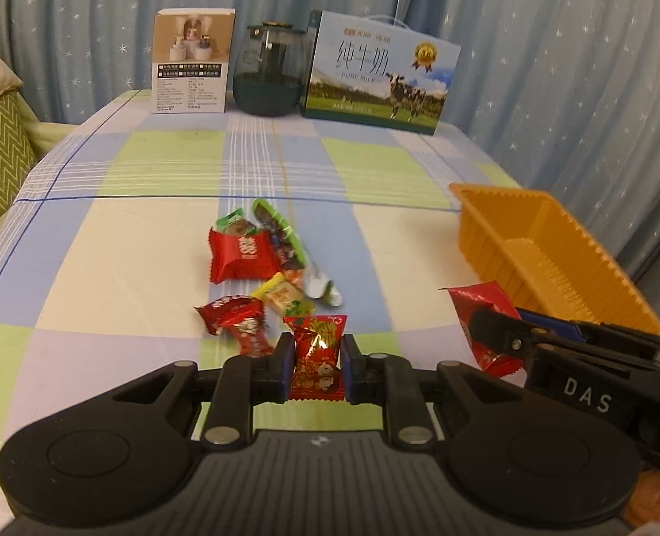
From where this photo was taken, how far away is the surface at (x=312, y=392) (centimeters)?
13.7 cm

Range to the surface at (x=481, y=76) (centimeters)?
68.5 cm

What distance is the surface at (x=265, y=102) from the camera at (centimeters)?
50.3 cm

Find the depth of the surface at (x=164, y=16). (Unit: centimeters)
35.8 cm

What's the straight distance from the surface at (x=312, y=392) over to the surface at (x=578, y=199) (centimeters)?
120.2 cm

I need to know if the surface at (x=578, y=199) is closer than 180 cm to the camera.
yep

